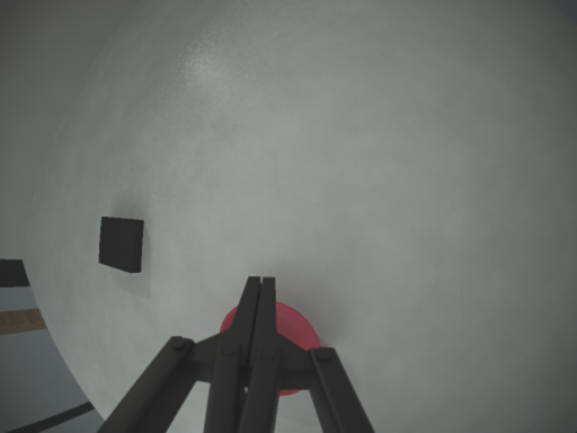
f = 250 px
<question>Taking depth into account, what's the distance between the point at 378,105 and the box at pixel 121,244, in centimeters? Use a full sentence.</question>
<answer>The estimated distance from the box at pixel 121,244 to the point at 378,105 is 35.5 centimetres.</answer>
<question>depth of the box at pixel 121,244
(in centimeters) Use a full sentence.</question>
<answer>The box at pixel 121,244 sits 28.8 centimetres from the camera.</answer>
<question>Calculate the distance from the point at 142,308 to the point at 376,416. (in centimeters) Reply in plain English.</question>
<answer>Straight-line distance, the point at 142,308 to the point at 376,416: 31.9 centimetres.</answer>
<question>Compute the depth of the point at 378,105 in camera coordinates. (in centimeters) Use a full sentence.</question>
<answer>The estimated depth of the point at 378,105 from the camera is 23.4 centimetres.</answer>
